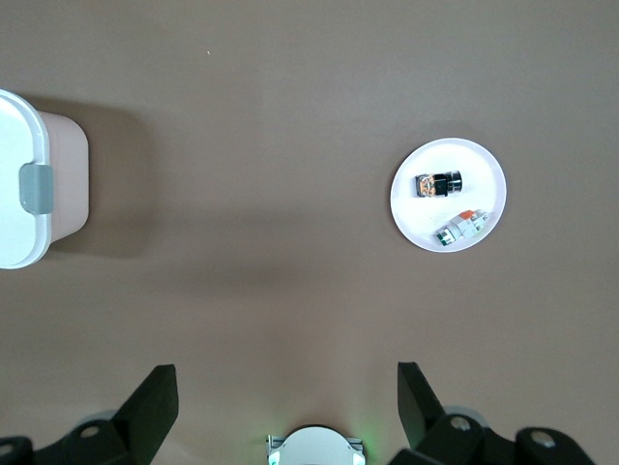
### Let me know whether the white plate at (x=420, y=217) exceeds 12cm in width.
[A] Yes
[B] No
[A] Yes

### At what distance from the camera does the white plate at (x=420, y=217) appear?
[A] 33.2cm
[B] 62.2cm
[B] 62.2cm

